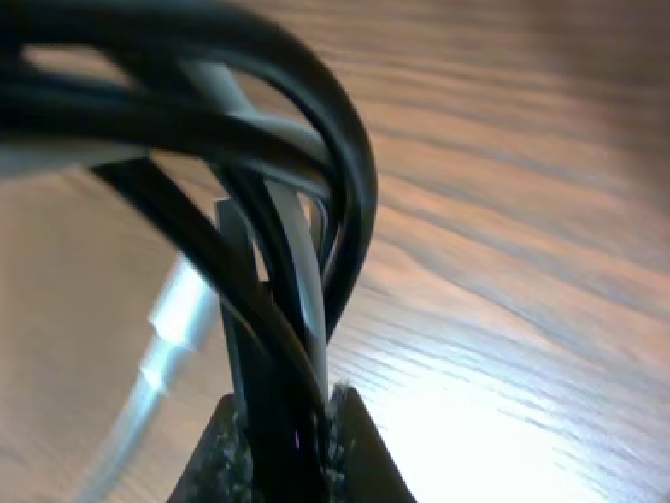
Q: Is the distance from the camera to the point at (35,228) greater than the distance to the point at (657,147)? Answer in JSON.
A: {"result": true}
Q: Is the distance from the camera to the point at (45,281) greater than the distance to the point at (570,307)? Answer in JSON.
A: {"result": true}
Q: How far into the scene is the point at (528,171), counting from the camera? In centimetres, please. Answer in JSON.
A: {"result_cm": 20.1}
Q: what is distance of the point at (503,65) to the camera
In centimetres, please. Answer in JSON.
A: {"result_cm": 20.5}
Q: Please determine how far apart the point at (657,147) and the point at (503,65) are. In centimetres, please. Answer in JSON.
A: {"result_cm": 5.7}
